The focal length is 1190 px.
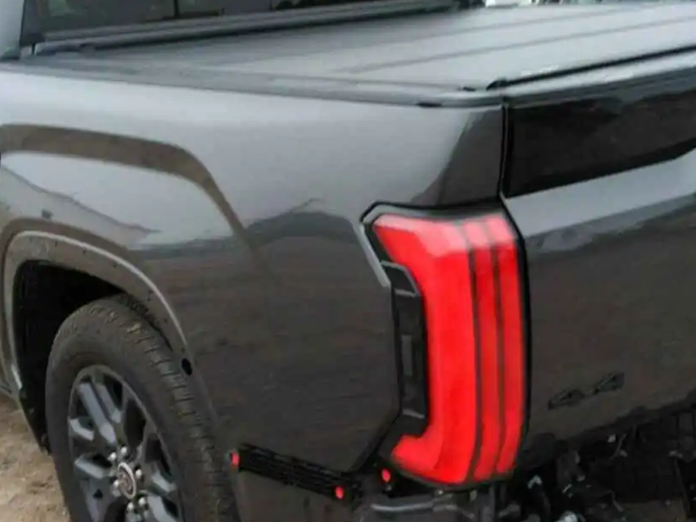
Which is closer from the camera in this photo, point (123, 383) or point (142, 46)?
point (123, 383)

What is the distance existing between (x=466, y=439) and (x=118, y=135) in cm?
115

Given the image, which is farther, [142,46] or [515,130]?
[142,46]

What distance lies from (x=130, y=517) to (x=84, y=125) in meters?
1.02

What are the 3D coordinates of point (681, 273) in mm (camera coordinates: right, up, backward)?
(599, -23, -2121)

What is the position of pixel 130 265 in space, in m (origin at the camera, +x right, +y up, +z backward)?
(-0.48, -0.01, -2.62)

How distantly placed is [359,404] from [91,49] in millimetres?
1861

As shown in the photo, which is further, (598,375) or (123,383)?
(123,383)

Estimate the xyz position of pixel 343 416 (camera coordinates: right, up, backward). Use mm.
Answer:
(-7, -279, -2118)

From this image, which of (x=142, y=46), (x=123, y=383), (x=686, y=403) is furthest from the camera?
(x=142, y=46)

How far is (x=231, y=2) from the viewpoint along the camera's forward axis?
3917 mm

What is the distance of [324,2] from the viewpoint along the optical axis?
4164mm

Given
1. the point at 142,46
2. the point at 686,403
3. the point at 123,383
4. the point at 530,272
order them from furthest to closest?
the point at 142,46 → the point at 123,383 → the point at 686,403 → the point at 530,272

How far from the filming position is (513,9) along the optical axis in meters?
4.26

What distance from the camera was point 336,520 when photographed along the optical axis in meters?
2.23

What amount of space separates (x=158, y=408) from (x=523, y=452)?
102cm

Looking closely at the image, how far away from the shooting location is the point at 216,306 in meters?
2.37

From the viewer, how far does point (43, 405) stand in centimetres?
346

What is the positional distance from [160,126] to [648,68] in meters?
1.00

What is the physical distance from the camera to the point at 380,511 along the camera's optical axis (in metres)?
2.14

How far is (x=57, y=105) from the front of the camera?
115 inches

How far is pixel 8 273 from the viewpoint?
3204 millimetres

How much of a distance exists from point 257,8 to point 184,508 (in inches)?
73.8
